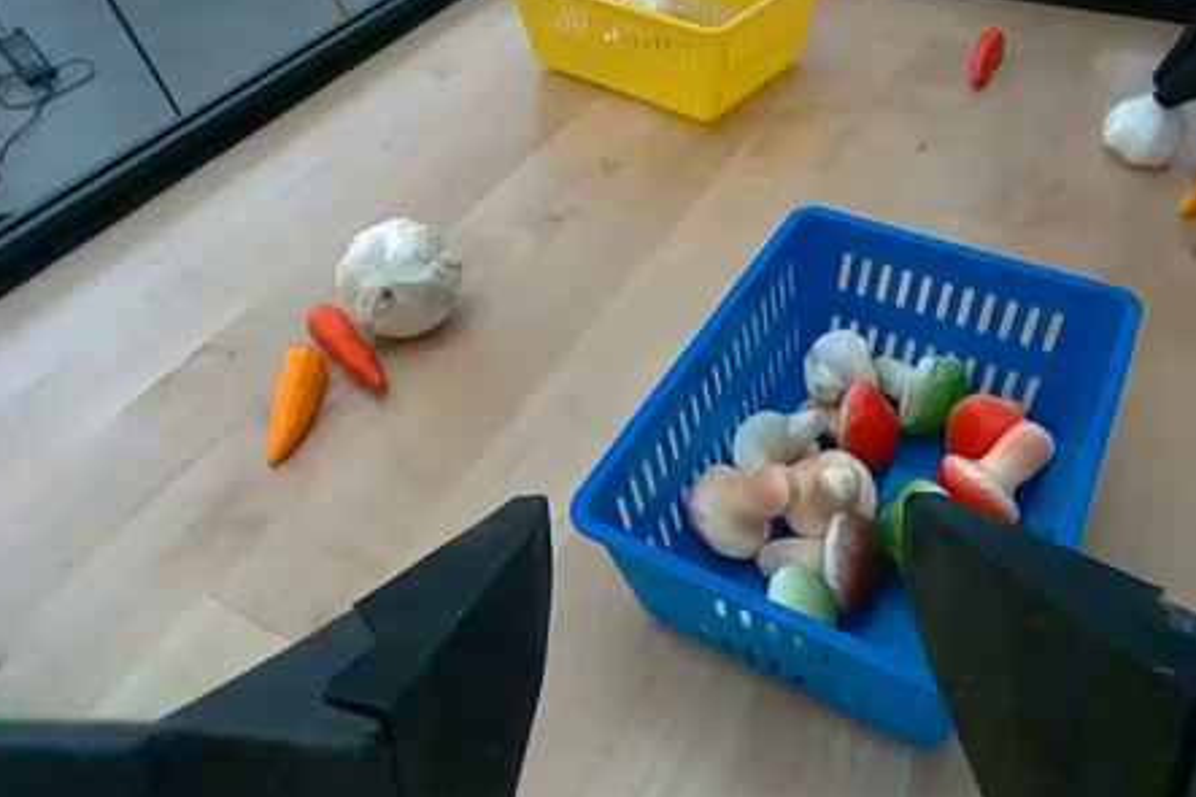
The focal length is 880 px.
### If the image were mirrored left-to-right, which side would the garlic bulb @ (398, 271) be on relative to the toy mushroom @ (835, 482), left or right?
Right

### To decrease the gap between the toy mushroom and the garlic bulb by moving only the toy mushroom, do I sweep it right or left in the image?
Left

